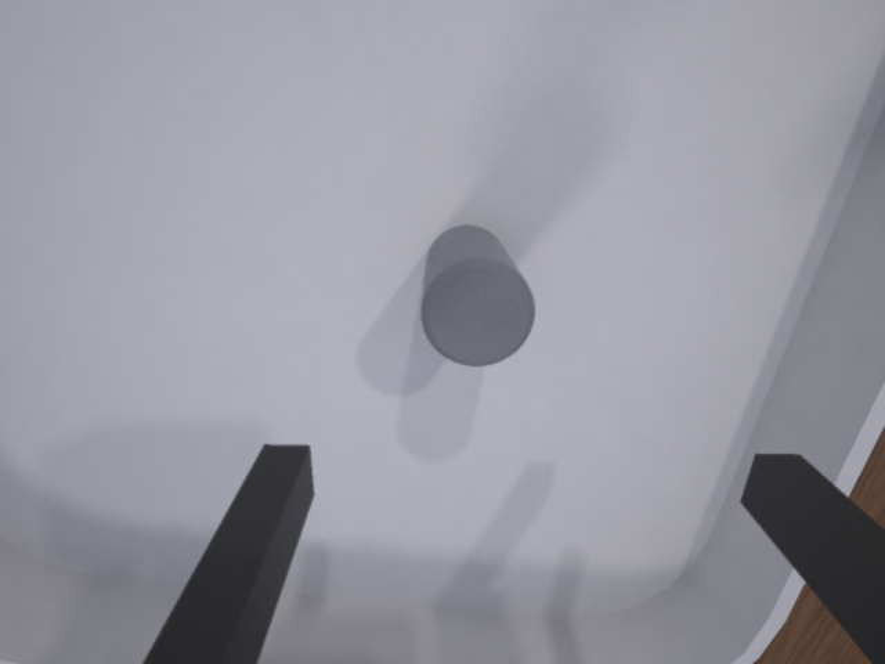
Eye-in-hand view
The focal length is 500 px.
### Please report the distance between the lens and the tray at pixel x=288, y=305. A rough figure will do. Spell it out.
Fourteen centimetres.

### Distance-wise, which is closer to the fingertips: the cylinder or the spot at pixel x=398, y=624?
The cylinder.

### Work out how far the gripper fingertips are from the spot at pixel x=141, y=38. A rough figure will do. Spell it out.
Thirteen centimetres.

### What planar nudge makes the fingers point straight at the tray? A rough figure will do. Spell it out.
Left six centimetres, up one centimetre.

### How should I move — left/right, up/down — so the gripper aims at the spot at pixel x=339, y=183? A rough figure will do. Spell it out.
Left four centimetres, up four centimetres.

